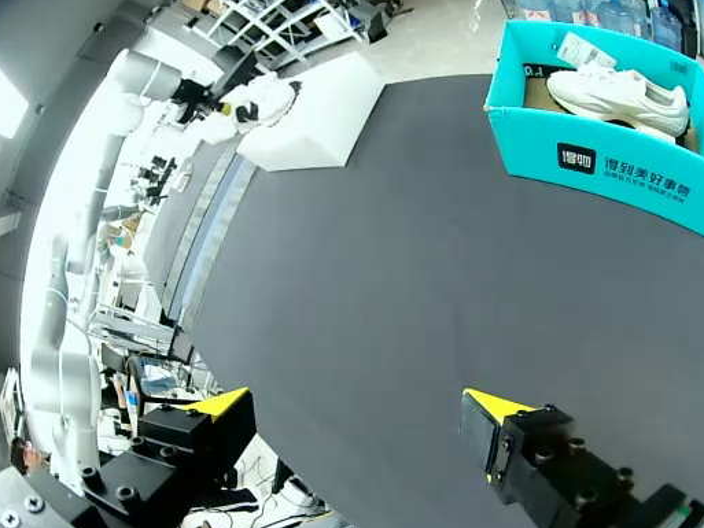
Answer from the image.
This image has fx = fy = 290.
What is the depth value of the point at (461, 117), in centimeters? ~52.1 cm
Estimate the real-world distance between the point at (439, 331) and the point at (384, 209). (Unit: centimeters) ~26.5 cm
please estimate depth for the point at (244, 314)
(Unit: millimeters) ~744 mm
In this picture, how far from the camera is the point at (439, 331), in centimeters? ~41.6 cm
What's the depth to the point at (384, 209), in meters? ~0.562 m
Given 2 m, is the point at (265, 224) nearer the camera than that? yes
